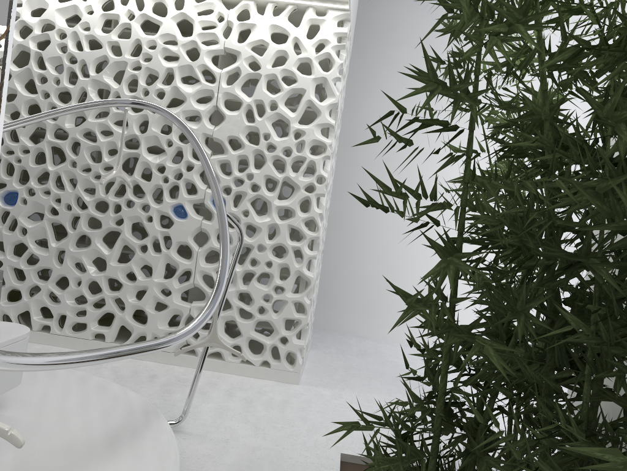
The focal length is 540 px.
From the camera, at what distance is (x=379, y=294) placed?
266 inches

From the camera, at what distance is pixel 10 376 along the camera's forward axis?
277cm

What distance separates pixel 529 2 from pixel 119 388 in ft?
10.6

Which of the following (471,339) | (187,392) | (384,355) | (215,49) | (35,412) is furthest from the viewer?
(384,355)

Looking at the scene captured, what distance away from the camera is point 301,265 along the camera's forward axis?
4519 millimetres

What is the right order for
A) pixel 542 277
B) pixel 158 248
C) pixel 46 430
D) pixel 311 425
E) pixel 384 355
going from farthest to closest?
pixel 384 355
pixel 158 248
pixel 311 425
pixel 46 430
pixel 542 277

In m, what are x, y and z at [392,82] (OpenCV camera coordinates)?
(0.96, -1.87, 6.65)

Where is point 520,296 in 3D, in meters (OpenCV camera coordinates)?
(0.57, 0.17, 1.49)

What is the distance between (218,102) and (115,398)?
2462mm

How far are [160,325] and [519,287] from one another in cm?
342

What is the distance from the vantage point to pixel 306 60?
4.50 metres

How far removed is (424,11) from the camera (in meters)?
6.60

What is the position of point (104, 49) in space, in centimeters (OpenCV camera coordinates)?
(-176, -156, 458)

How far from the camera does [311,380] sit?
15.5ft

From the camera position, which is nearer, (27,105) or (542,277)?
(542,277)

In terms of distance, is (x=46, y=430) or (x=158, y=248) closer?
(x=46, y=430)

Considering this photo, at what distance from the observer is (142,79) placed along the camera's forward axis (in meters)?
4.59

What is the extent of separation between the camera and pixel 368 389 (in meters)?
4.71

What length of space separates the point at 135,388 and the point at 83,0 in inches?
130

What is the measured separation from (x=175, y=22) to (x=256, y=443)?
340cm

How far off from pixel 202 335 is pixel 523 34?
385cm

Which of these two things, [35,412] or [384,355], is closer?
[35,412]

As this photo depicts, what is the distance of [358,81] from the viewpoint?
668 cm
